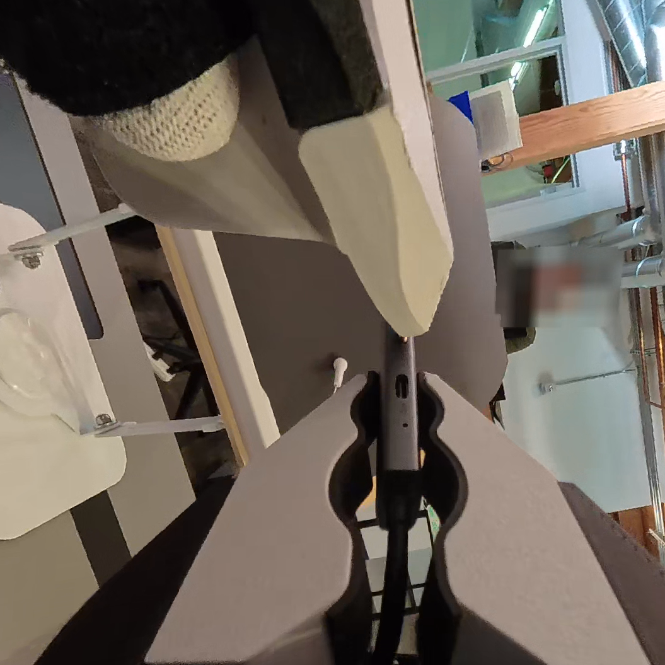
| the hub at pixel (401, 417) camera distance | 11.0cm |
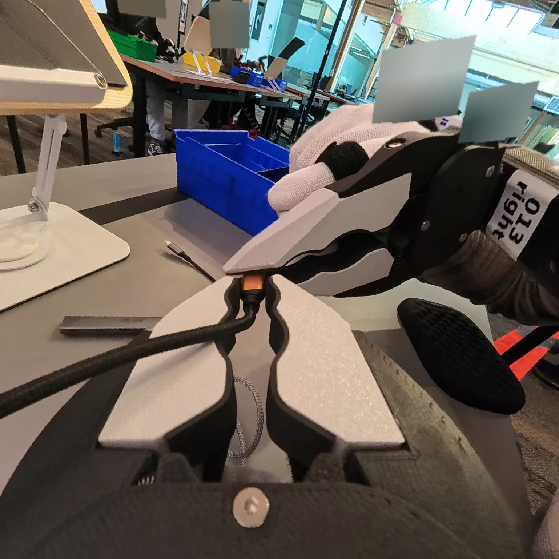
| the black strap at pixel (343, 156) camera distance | 16.3cm |
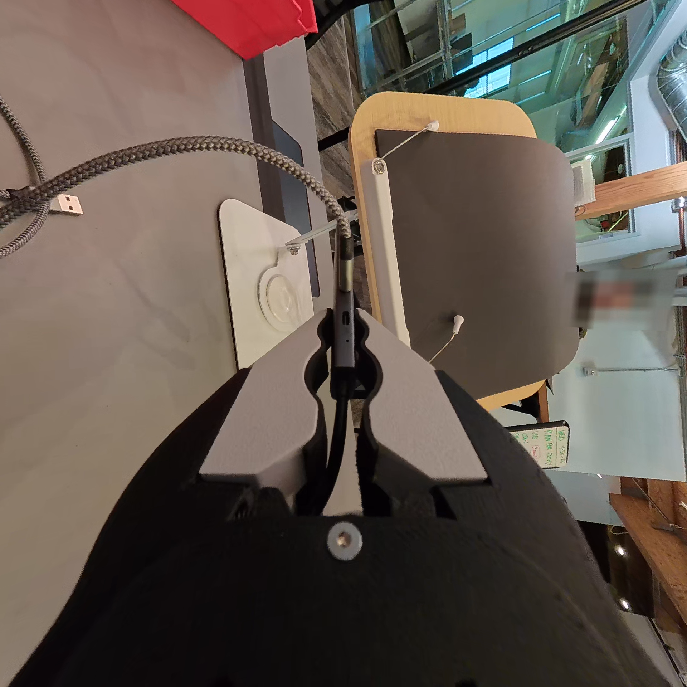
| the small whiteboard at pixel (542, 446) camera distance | 123.7cm |
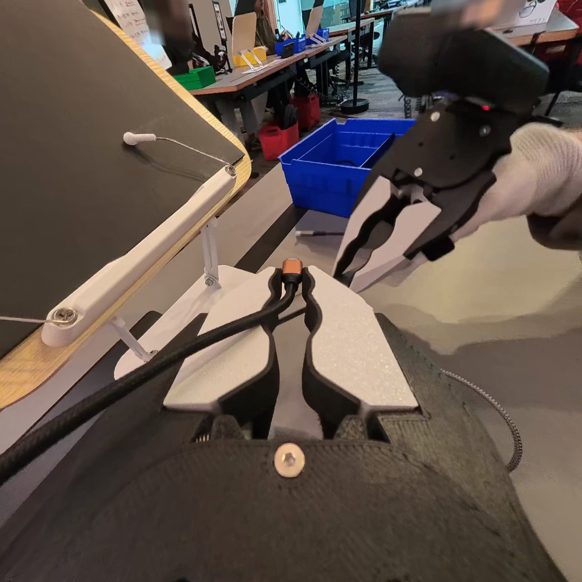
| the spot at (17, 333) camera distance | 14.3cm |
